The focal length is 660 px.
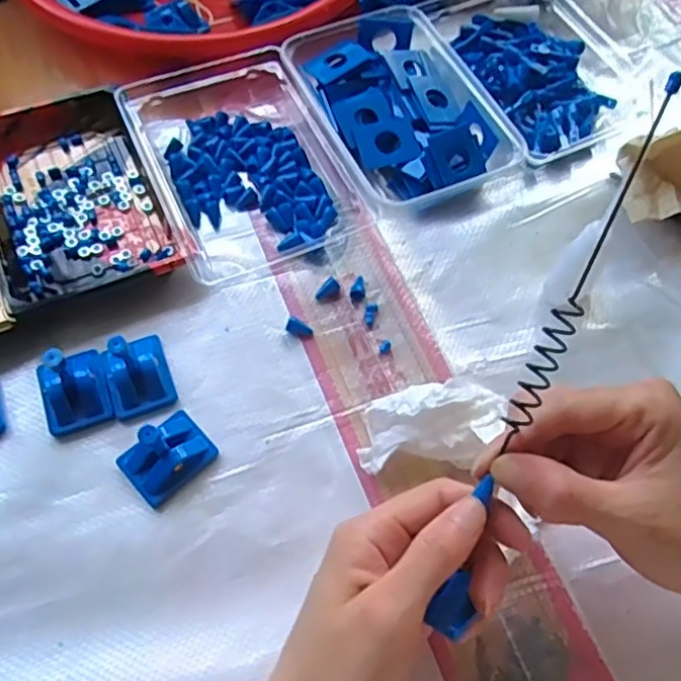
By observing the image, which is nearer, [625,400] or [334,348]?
[625,400]

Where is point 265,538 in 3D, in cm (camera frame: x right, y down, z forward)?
(-3.8, 10.1, 34.4)

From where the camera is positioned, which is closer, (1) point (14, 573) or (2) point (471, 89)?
(1) point (14, 573)

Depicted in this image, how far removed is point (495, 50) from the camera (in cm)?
49.5

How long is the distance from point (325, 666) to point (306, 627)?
0.063ft

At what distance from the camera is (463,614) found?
267mm

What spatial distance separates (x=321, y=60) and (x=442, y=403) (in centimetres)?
27.6

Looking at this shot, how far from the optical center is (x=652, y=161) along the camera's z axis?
434mm

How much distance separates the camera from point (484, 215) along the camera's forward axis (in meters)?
0.443

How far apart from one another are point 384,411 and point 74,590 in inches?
6.93

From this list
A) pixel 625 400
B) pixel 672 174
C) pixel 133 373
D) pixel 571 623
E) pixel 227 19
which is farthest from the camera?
pixel 227 19

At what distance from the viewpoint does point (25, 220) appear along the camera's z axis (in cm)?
42.6

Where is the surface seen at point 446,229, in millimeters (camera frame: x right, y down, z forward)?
(71, -74, 436)

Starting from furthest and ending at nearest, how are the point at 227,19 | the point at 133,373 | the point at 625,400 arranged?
1. the point at 227,19
2. the point at 133,373
3. the point at 625,400

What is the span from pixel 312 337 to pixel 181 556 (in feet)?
0.457

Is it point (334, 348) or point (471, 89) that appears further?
point (471, 89)

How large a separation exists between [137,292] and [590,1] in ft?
1.384

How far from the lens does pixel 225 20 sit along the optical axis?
0.526 m

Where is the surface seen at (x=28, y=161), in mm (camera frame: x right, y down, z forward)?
(-211, -122, 450)

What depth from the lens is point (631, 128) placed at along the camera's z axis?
48.7 cm

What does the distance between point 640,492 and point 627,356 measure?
15.3 cm

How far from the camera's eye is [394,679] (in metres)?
0.238

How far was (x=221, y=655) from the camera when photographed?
0.317 metres
